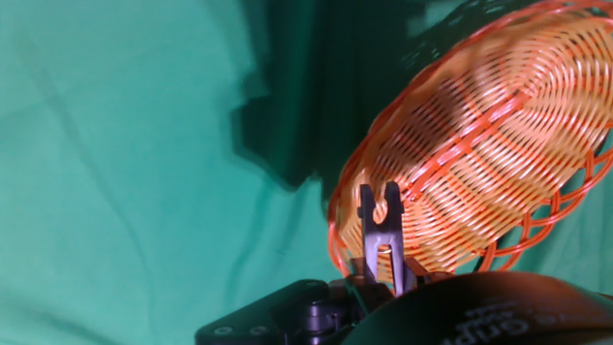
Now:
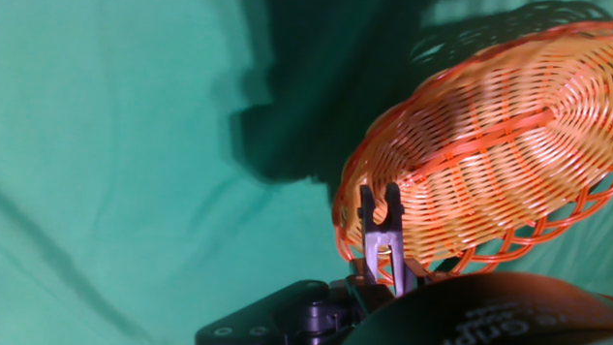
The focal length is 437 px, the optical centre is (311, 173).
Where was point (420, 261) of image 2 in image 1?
[445, 269]
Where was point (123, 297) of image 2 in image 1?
out of view
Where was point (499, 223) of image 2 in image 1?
[515, 211]
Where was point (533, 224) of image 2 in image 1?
[548, 202]
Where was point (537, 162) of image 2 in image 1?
[533, 140]
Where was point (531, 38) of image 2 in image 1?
[456, 49]
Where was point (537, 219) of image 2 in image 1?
[551, 196]
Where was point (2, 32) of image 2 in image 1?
[27, 204]
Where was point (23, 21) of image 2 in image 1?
[39, 191]
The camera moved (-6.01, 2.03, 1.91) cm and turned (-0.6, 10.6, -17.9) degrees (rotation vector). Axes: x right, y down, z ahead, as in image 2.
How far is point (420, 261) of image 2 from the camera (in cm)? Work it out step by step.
Match in image 1: (445, 269)
Lens distortion: small
Corrected for the turn = (445, 269) rotated by (0.6, -10.6, 17.9) degrees = (328, 284)
Shift in x = 328 − 420 = -92 px
Pixels from centre = 328 − 311 = 17 px
Depth = (focal length × move right − pixels from centre × move ahead) / shift = (437 × (-6.01) − 17 × 1.91) / (-92) = (-2626.37 − 32.47) / (-92) = -2658.84 / (-92) = 28.9 cm
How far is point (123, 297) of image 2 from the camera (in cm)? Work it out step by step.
Match in image 1: out of view, so can't triangulate
Depth ≈ 27.8 cm
